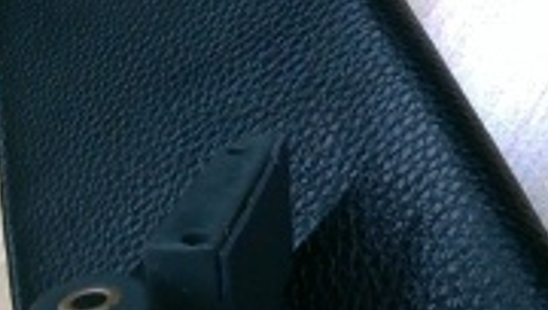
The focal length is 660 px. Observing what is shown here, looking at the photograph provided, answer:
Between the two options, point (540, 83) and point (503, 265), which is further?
point (540, 83)

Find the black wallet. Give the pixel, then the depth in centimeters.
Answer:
(199,65), 13.5 centimeters

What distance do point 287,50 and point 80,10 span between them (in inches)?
2.68

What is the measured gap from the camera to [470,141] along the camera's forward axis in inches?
3.77

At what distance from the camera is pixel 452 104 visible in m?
0.10

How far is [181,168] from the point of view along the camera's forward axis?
0.403 ft

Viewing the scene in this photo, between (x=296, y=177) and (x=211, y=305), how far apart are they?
39mm

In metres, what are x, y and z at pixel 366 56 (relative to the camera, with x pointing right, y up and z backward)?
(0.016, 0.017, -0.112)

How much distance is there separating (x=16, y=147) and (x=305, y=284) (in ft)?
0.27

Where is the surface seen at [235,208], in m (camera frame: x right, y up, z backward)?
(-0.004, -0.006, -0.077)

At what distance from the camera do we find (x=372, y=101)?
0.347ft

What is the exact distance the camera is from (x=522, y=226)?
0.09 metres

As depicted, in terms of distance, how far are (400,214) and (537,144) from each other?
0.135 feet

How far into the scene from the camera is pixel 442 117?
9.8 cm

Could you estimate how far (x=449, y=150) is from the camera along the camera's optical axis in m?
0.10

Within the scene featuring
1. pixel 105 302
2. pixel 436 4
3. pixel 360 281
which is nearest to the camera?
pixel 105 302

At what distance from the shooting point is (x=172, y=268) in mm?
71

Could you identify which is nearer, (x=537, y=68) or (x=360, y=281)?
(x=360, y=281)
